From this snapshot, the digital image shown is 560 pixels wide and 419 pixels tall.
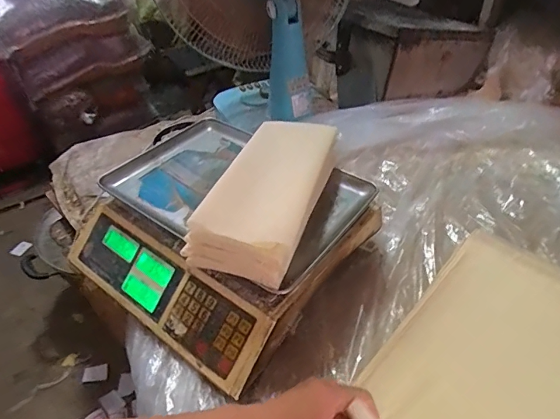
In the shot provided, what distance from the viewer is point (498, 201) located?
693mm

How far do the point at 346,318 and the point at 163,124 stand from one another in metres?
0.61

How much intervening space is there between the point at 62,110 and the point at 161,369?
4.440 ft

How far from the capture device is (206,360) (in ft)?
1.57

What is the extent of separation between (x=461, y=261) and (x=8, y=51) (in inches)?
55.67

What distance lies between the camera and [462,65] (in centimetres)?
88.8

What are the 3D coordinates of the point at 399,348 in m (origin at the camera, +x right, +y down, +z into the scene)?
(0.141, 0.165, 0.494)

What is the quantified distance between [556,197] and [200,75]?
1.34m

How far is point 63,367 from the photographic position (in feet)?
3.32

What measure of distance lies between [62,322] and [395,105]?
99.8 centimetres

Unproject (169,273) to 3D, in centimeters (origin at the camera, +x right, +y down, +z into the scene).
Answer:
(-14.2, 8.3, 53.6)

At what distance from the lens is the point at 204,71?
1650mm

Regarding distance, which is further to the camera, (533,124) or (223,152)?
(533,124)

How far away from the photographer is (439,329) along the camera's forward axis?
19.93 inches

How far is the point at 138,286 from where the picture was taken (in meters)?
0.55

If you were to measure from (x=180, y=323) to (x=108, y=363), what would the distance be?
643mm

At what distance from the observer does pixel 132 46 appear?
155.1cm

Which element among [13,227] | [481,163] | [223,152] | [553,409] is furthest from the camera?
[13,227]

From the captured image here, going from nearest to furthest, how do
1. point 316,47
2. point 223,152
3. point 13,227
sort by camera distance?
point 223,152 → point 316,47 → point 13,227

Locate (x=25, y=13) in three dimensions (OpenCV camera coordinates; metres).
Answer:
(-0.729, -0.563, 1.198)

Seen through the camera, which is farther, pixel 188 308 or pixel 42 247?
pixel 42 247

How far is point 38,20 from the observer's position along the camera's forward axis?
1.27 metres
